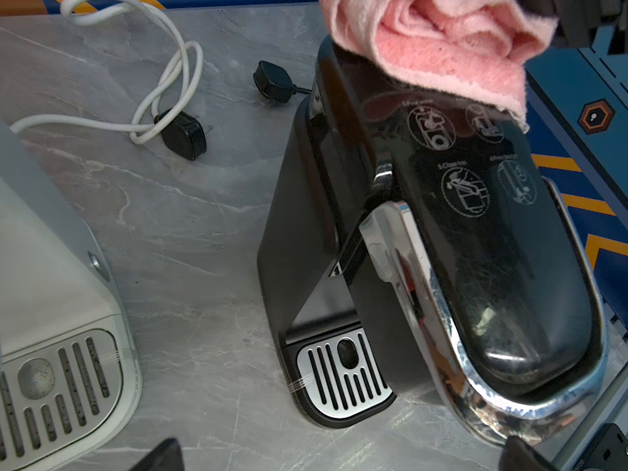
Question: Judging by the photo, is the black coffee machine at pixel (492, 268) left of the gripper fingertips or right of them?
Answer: Right

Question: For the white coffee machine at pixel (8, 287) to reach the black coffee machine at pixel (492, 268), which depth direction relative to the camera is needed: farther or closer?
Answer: Closer

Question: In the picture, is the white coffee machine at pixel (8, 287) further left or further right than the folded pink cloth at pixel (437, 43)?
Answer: Left

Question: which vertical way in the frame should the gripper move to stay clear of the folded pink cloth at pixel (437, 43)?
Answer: Down

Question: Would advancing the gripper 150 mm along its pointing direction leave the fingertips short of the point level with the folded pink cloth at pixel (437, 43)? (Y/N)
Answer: N

